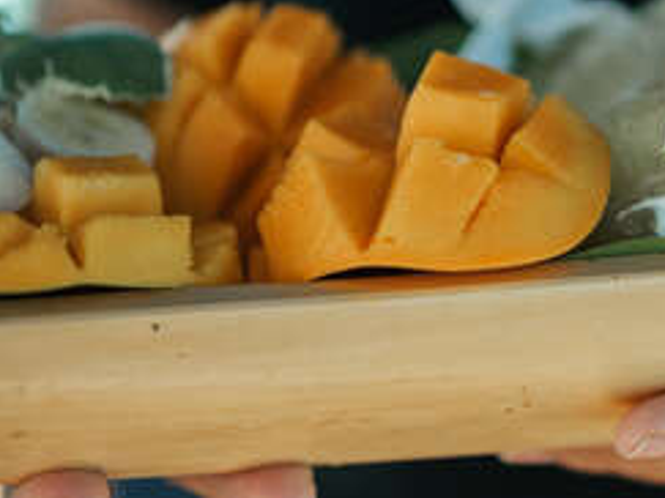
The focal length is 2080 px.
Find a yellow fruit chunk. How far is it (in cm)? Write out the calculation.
Position in the image: (441, 181)
Edges: (261, 220), (608, 151)
Size in the image = sqrt((608 - 261)**2 + (220 - 151)**2) = 354 px
True size ~ 8.2 cm
Depth = focal length * true size / size in the image = 2080 * 8.2 / 354 = 48.2 cm
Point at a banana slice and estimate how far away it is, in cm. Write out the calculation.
Position in the image: (77, 127)
Edges: (15, 116), (151, 140)
Size in the image = sqrt((151 - 15)**2 + (140 - 116)**2) = 138 px
True size ~ 3.4 cm
Depth = focal length * true size / size in the image = 2080 * 3.4 / 138 = 51.2 cm
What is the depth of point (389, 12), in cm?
74.2
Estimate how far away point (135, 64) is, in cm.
52.0
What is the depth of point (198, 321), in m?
0.47
